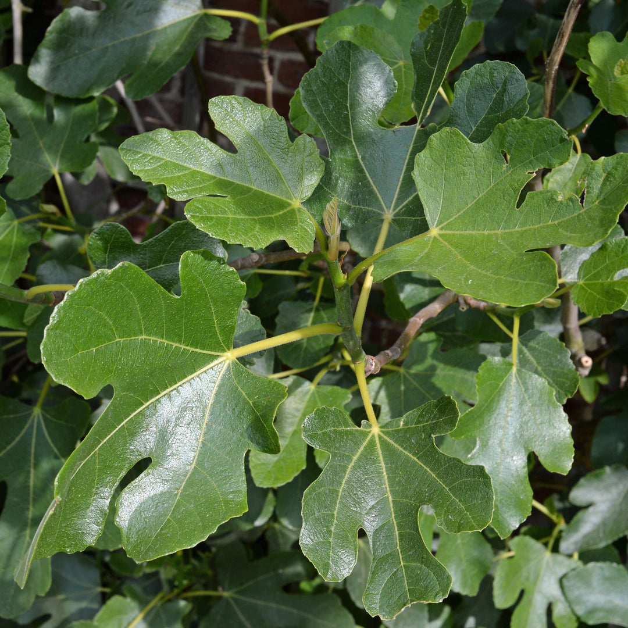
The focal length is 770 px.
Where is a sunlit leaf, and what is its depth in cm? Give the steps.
Position in the image: (389, 502)
Edge pixels: (384, 617), (395, 419)
Span in the image = √((395 − 384)² + (617 − 419)²) = 198 px
True span ≈ 16.3 cm
Distance from the camera = focal length × true span / span in the image = 770 × 16.3 / 198 = 63.4 cm
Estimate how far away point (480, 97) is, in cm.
64.3
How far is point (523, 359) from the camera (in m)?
0.772
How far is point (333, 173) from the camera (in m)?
0.677
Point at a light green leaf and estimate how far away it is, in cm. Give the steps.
Position in the image: (156, 409)
Edge pixels: (136, 557), (186, 253)
Span in the image = √((186 − 136)² + (557 − 253)²) = 308 px
True span ≈ 24.1 cm
Distance from the camera = focal length × true span / span in the image = 770 × 24.1 / 308 = 60.2 cm
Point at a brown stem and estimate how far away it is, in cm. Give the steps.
Position in the image: (409, 332)
Edge pixels: (365, 374), (453, 291)
Span in the image = √((453 − 365)² + (374 − 291)²) = 121 px
True span ≈ 11.5 cm
Distance from the camera = focal length × true span / span in the image = 770 × 11.5 / 121 = 73.2 cm
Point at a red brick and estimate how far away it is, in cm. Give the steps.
Position in the image: (233, 63)
Edge pixels: (204, 56), (261, 70)
Span in the image = √((261 − 204)² + (70 − 56)²) = 59 px
True span ≈ 10.6 cm
Distance from the camera = focal length × true span / span in the image = 770 × 10.6 / 59 = 138.3 cm
